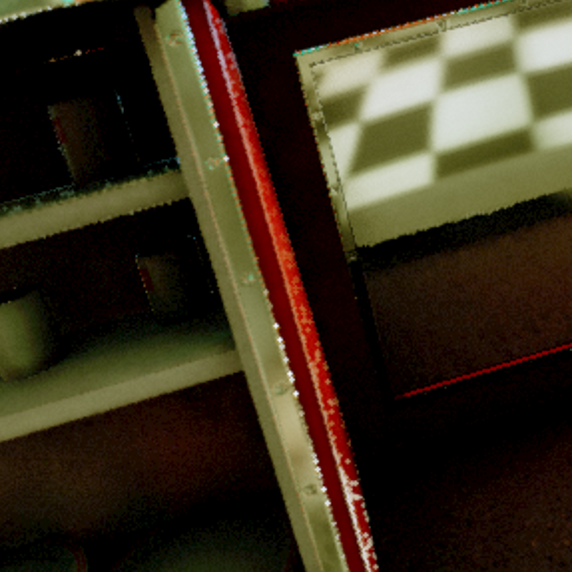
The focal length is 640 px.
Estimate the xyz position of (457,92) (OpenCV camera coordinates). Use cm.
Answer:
(28, -32, 98)

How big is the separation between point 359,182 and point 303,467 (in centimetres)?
48

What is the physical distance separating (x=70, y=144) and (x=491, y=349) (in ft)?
2.95

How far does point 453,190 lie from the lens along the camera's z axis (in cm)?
108

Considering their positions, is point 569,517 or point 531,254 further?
point 531,254

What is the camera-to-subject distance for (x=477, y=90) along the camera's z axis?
98cm

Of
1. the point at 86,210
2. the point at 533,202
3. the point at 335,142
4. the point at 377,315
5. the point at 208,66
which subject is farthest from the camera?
the point at 377,315

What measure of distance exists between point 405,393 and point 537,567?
0.41m

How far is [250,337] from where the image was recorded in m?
0.74

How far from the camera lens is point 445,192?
108 centimetres

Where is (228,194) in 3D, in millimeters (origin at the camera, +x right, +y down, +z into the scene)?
(-60, -102, 686)

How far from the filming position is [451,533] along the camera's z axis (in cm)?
113

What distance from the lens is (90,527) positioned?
113 centimetres

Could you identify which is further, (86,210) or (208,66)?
(86,210)

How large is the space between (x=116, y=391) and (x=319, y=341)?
1.62 ft

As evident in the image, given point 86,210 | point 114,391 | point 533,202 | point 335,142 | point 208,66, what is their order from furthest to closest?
point 533,202 > point 335,142 > point 114,391 > point 86,210 > point 208,66

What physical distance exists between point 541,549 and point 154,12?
0.96m

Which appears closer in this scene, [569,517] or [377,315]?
[569,517]

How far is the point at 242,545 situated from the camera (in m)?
1.03

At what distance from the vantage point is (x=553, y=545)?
3.40 ft

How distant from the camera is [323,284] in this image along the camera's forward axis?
1.16 metres

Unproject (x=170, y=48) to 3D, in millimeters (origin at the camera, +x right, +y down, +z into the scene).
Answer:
(-117, -245, 638)

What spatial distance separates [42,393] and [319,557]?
0.38 meters
